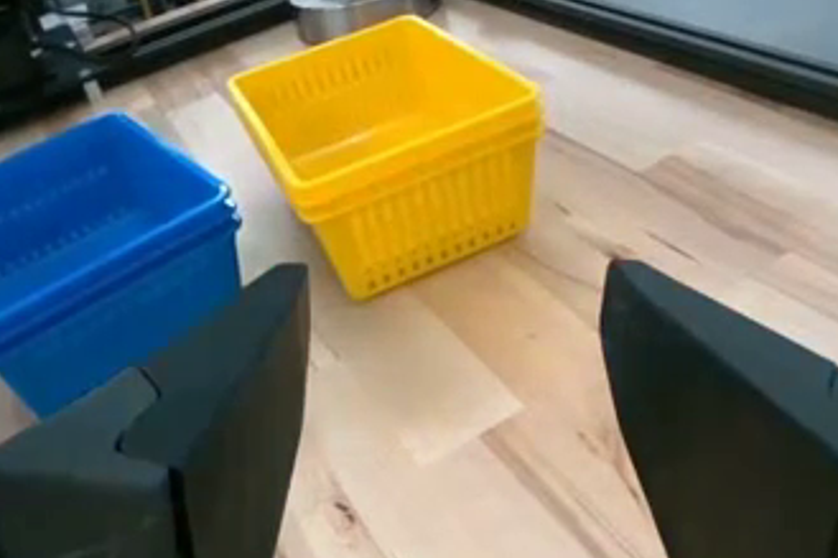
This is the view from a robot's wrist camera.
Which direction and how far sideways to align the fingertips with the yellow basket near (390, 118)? Left: 0.003 m
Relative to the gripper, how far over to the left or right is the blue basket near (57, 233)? Left: 0.182 m
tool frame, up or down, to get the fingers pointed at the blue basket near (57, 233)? Down
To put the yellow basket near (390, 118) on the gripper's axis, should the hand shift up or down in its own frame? Down
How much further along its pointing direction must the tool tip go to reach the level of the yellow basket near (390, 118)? 0.373 m
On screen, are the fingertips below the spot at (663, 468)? No
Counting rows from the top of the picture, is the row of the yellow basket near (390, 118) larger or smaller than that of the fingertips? Smaller
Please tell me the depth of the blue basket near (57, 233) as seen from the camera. 0.447 m
